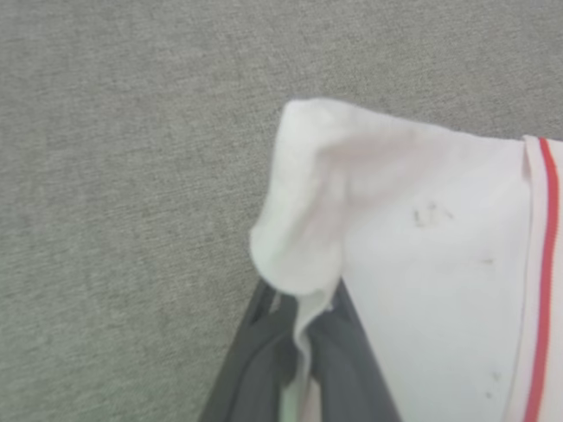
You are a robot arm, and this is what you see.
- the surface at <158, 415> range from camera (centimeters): 13
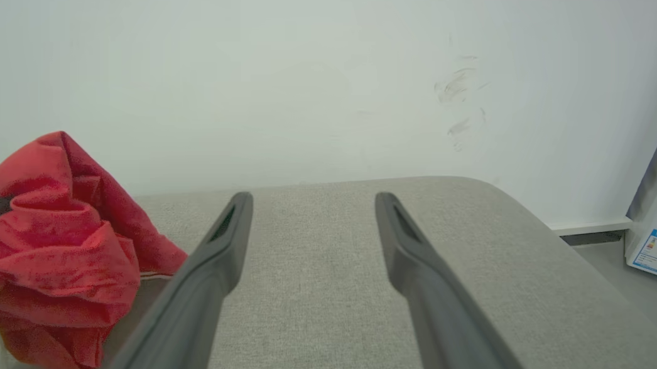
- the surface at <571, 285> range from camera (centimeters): 32
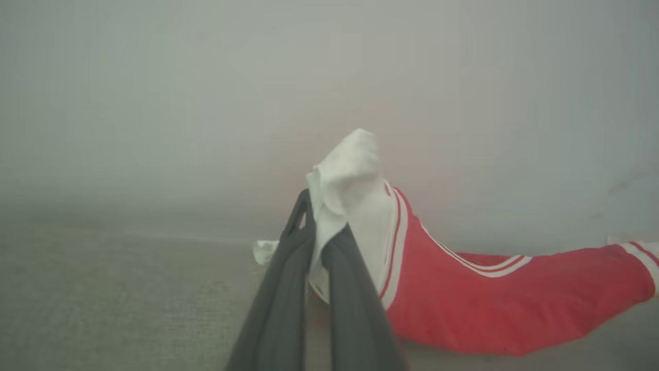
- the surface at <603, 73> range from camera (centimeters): 35
